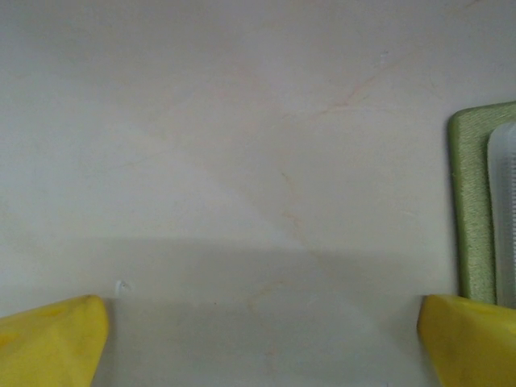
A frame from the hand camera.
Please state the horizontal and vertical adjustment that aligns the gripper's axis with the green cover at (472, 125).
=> 0.056 meters right; 0.052 meters up
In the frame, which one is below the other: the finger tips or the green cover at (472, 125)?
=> the finger tips
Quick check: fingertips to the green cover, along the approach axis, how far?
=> 0.016 meters
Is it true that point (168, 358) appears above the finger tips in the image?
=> no
